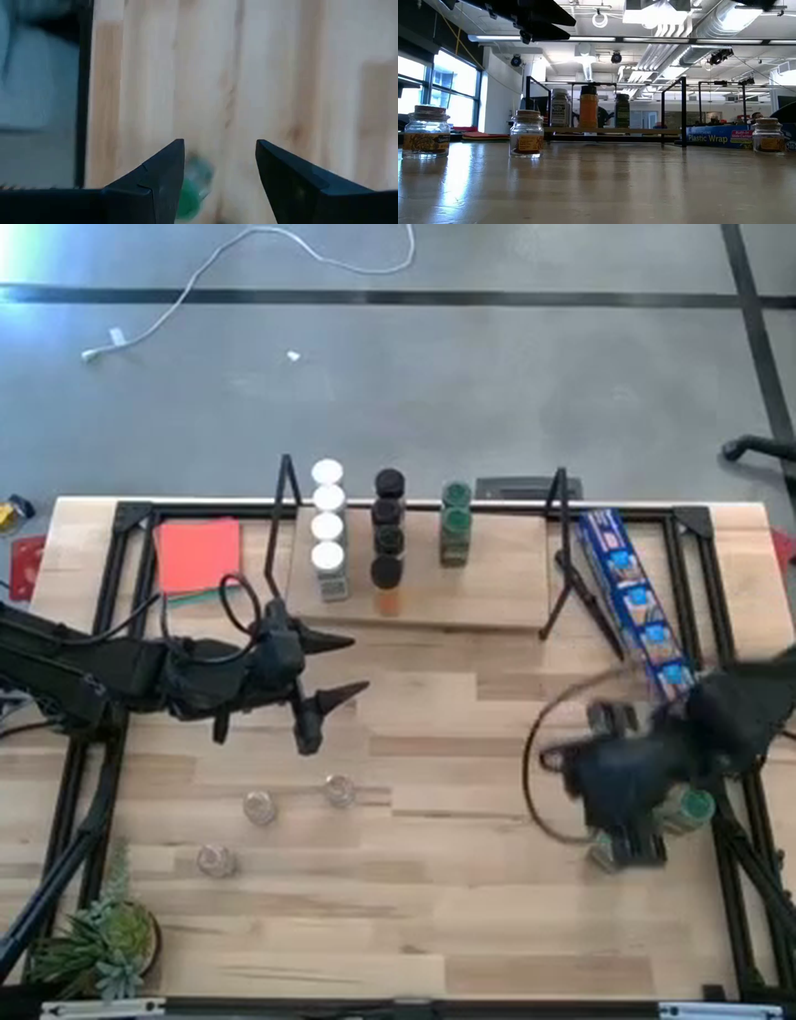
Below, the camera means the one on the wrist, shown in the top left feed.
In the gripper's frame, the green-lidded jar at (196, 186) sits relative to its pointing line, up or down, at 81 mm down.
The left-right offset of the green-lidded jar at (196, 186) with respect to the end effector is 17 mm left.
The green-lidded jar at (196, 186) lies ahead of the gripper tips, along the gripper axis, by 64 mm.
